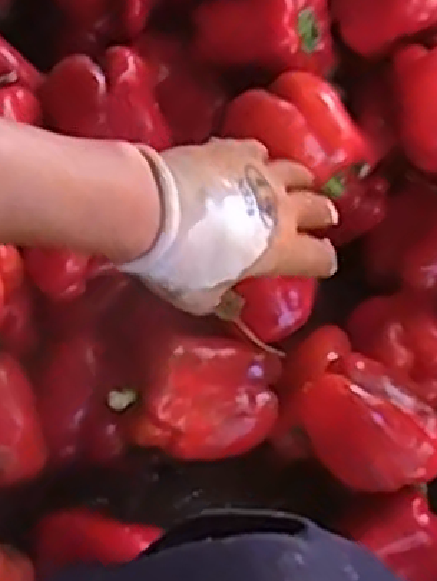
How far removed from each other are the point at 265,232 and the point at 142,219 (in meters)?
0.084

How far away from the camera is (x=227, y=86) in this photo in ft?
2.313

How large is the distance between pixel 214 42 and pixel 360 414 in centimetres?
30.0

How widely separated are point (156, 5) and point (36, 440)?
0.358 m

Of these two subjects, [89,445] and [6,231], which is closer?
[6,231]

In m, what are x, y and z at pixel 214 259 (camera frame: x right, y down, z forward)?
(-0.002, -0.017, 0.486)

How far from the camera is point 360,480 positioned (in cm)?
63.4

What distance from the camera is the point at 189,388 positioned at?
628mm

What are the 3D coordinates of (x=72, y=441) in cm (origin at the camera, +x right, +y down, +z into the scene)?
(-10.7, 11.0, 67.9)

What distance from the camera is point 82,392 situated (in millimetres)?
676

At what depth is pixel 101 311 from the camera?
708mm

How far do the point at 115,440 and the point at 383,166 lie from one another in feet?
1.026

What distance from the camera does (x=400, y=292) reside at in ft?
2.422

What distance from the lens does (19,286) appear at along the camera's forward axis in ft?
2.239

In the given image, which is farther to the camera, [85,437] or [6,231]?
[85,437]

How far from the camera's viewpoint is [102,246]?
0.443 metres

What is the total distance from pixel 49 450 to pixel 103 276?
133 mm

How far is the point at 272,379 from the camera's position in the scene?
26.70 inches

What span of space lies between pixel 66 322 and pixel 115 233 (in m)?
0.270

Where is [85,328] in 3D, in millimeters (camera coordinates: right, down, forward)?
(-102, 28, 705)
